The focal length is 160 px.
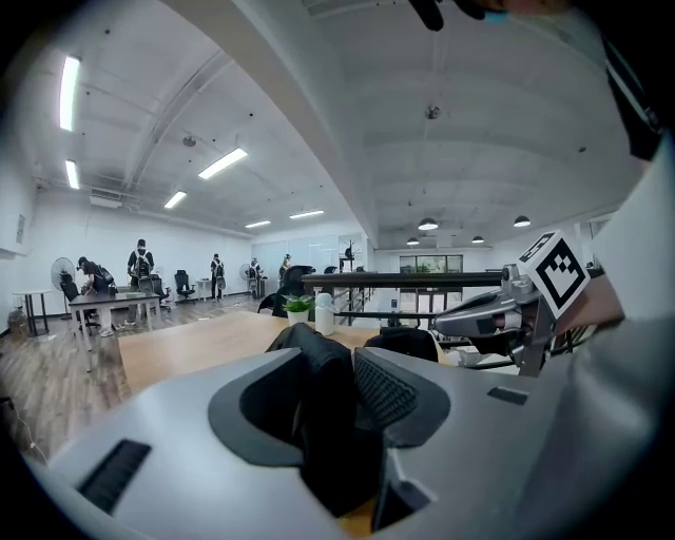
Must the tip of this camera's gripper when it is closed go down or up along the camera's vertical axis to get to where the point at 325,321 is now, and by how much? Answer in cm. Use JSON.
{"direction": "down", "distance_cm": 17.1}

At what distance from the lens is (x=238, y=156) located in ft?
6.054

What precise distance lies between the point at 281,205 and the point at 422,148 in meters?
4.731

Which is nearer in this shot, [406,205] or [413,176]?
[413,176]

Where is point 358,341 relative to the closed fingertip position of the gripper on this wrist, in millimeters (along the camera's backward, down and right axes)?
(-507, 235, 78)

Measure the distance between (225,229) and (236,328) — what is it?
234.66 inches

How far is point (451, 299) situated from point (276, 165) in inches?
309.26

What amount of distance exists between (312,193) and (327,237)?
65.59 inches

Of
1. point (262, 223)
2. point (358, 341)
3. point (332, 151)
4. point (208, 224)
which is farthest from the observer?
point (262, 223)

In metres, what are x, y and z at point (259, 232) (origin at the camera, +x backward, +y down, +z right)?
(-6.183, -1.608, -3.218)

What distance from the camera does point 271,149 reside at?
266.9 centimetres

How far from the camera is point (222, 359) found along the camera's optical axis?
0.430m

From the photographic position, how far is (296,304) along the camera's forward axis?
73.1cm

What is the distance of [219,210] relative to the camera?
4.746m

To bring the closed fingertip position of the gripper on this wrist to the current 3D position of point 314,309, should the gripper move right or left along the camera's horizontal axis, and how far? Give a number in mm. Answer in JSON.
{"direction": "left", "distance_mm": 119}

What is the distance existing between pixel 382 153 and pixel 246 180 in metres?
3.505

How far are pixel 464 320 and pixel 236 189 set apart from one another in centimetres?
546.0

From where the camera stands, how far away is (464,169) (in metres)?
3.039

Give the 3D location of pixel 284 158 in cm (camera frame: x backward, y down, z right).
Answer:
(-303.5, -251.8, -117.9)

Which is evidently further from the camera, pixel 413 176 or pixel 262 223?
pixel 262 223

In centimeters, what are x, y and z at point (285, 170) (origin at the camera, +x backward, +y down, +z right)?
(-346.8, -250.5, -128.2)

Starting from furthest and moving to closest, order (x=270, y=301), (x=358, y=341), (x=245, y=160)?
1. (x=245, y=160)
2. (x=270, y=301)
3. (x=358, y=341)

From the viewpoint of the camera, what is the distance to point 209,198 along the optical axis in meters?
4.047

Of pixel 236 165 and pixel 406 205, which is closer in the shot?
pixel 236 165

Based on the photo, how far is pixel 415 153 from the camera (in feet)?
9.442

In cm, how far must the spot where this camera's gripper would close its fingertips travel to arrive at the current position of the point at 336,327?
71.7

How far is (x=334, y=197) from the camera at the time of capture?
5077 mm
